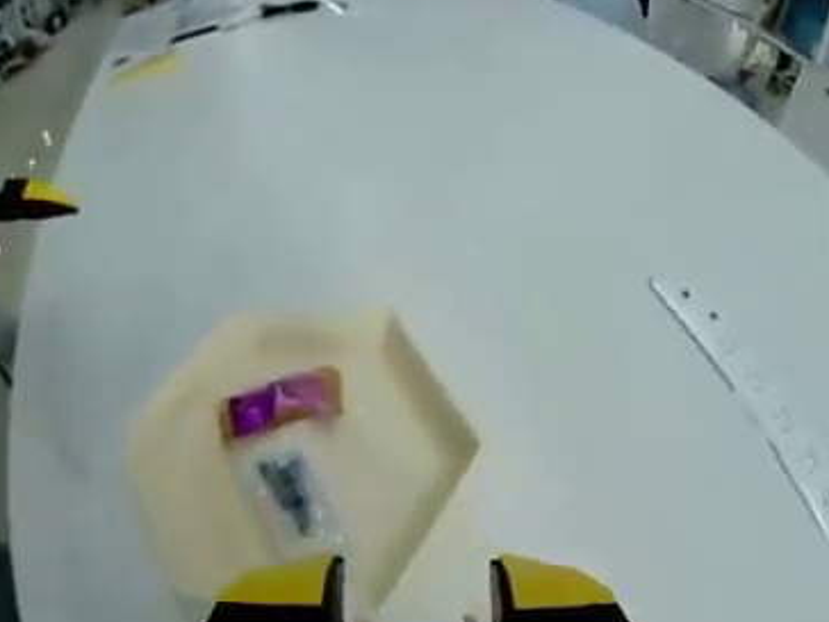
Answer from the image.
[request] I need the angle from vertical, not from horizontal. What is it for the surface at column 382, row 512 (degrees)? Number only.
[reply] 88
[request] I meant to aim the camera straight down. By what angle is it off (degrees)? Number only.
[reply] 40
